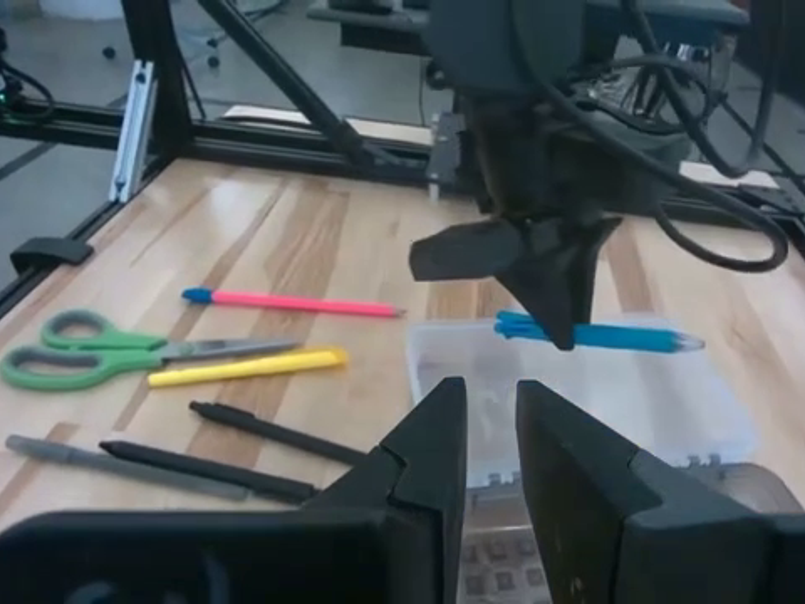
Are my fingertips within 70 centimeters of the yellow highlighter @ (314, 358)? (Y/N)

Y

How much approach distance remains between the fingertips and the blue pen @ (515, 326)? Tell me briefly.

24.0 centimeters along the approach axis.

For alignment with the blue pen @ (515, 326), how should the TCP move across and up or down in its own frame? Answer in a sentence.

The sideways and vertical offset from the gripper's axis to the blue pen @ (515, 326) is 3.9 centimeters to the right and 8.5 centimeters down.

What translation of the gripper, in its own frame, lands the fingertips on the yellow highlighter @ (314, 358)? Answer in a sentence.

It's 10.4 centimeters to the left, 12.1 centimeters down and 26.4 centimeters forward in the gripper's frame.

